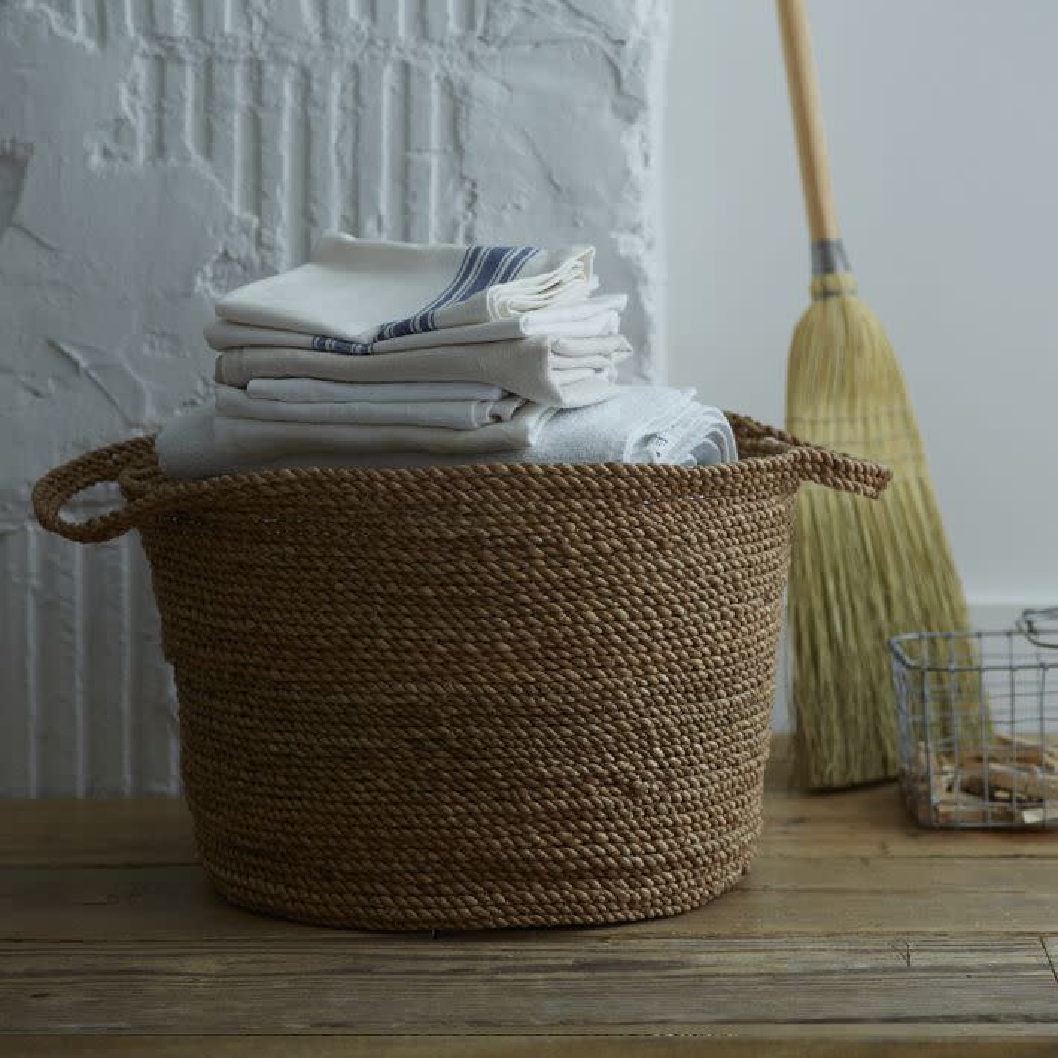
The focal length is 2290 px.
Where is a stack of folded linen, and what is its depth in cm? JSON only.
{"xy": [407, 359], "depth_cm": 152.2}
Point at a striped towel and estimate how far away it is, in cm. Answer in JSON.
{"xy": [407, 289], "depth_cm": 161.9}
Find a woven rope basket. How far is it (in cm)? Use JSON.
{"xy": [468, 678], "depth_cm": 151.5}
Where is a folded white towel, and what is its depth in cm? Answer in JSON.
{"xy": [488, 444], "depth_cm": 151.6}
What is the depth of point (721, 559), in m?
1.559
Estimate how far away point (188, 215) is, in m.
1.915
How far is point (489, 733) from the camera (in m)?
1.522
